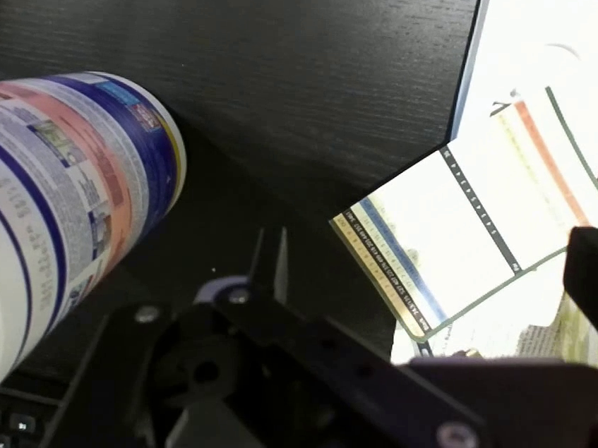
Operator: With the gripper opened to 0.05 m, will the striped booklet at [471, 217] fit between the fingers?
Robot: no
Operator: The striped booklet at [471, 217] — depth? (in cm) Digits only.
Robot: 32.5
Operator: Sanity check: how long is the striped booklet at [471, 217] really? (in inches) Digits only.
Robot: 5.9
